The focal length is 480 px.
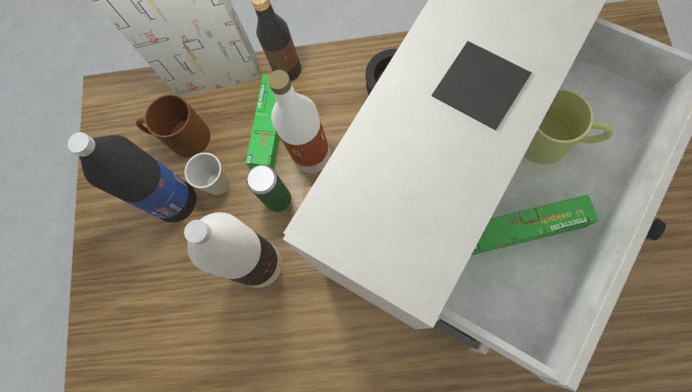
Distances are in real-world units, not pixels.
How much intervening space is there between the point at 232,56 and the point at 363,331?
1.881 feet

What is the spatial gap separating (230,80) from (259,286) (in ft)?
1.420

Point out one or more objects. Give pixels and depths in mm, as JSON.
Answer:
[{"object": "box", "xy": [537, 224], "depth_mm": 596}, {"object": "cup", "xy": [206, 173], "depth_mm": 948}, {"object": "can", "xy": [268, 188], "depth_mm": 807}]

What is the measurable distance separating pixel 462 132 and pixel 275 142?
47.5 centimetres

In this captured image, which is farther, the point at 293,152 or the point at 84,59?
the point at 84,59

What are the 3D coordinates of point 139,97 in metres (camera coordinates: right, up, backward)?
(-0.444, 0.212, -1.031)

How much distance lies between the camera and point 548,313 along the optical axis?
60.6cm

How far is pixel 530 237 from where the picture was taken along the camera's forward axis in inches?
23.38

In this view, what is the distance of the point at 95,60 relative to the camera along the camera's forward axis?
1.810 m

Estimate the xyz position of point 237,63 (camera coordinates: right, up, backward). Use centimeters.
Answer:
(-21.4, 26.3, -94.9)

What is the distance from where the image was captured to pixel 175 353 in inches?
34.56

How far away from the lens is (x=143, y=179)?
75.8cm

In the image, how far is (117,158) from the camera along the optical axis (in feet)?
2.317

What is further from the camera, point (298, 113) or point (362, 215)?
point (298, 113)

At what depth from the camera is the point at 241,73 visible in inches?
38.85

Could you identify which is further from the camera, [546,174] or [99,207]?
[99,207]

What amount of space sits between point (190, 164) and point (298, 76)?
0.294 m

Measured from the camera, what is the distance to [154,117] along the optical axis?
925 mm
